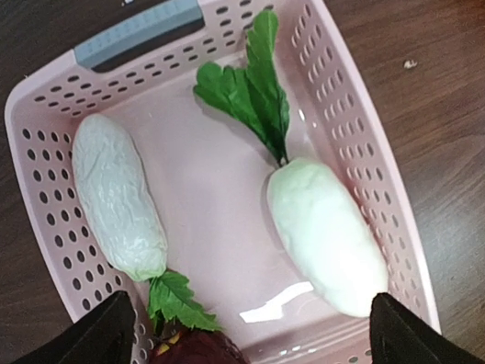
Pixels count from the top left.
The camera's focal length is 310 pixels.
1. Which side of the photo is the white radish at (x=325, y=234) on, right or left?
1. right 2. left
1. right
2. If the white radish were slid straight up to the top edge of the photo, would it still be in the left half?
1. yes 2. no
2. no
